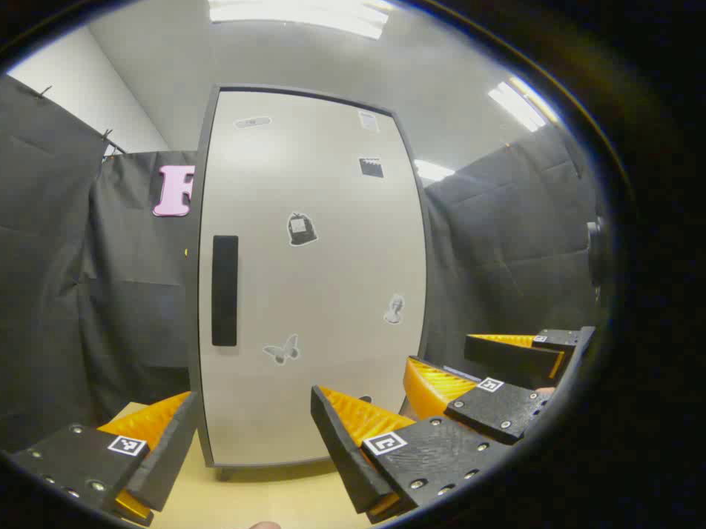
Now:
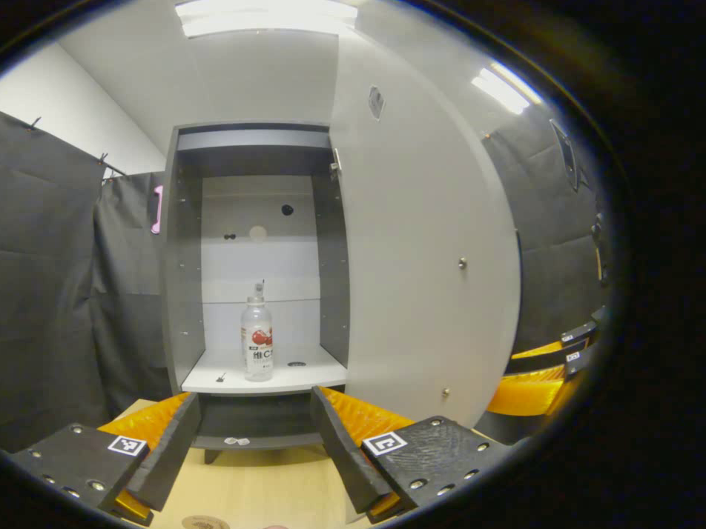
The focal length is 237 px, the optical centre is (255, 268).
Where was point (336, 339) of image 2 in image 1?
hidden
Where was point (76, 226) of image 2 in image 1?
[69, 202]
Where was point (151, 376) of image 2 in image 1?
[144, 375]
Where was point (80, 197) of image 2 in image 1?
[78, 172]
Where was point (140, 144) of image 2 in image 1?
[141, 123]
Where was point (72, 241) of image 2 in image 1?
[63, 219]
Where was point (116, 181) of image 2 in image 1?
[117, 159]
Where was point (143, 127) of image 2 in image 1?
[148, 111]
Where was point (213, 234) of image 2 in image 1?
hidden
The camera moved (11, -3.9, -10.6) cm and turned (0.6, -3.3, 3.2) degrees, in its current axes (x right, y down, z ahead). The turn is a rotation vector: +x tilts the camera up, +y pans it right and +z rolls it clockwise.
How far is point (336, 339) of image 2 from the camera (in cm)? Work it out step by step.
Same point in image 1: hidden, so can't triangulate
Depth by eye: about 55.5 cm
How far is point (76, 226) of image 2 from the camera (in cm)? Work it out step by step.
Same point in image 1: (69, 202)
Lens distortion: too large to triangulate
Depth by eye: about 92.7 cm
